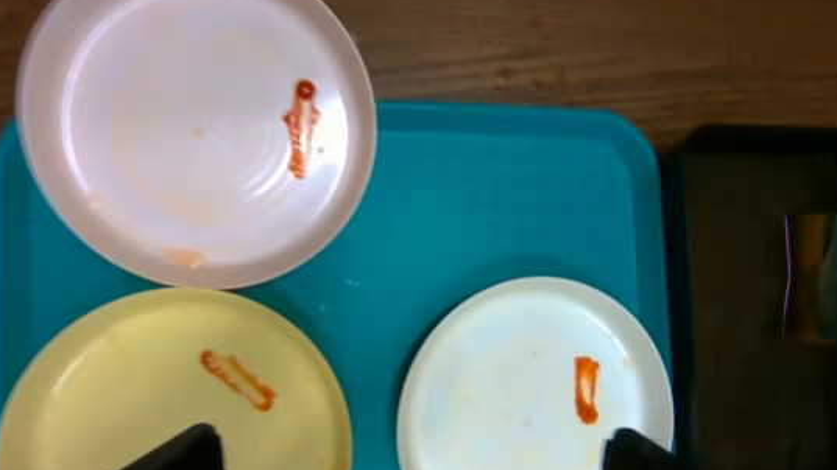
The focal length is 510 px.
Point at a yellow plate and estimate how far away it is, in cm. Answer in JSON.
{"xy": [116, 388], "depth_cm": 29.0}
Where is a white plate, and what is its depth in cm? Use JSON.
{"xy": [499, 450], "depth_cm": 33.1}
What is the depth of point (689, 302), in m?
0.327
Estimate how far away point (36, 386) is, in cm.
27.2
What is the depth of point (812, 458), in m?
0.380
